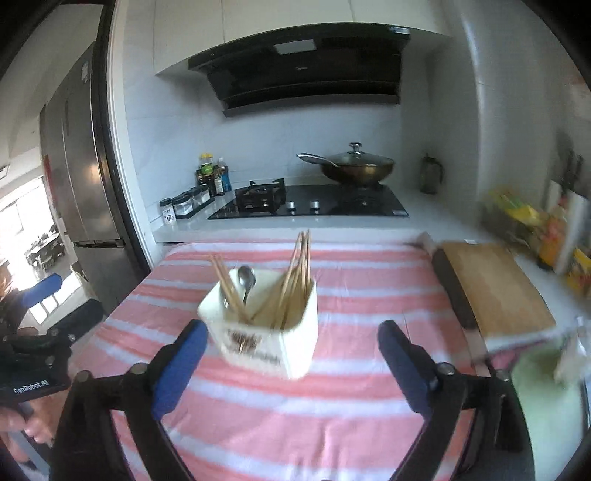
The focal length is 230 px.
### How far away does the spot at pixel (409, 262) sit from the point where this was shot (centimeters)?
55.7 centimeters

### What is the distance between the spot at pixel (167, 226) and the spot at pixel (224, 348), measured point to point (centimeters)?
74.6 centimeters

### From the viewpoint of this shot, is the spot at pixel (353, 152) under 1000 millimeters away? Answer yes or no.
yes

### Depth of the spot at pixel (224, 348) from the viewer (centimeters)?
33.2 centimeters

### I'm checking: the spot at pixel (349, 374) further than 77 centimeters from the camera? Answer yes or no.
no

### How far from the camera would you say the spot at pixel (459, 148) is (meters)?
0.631 meters

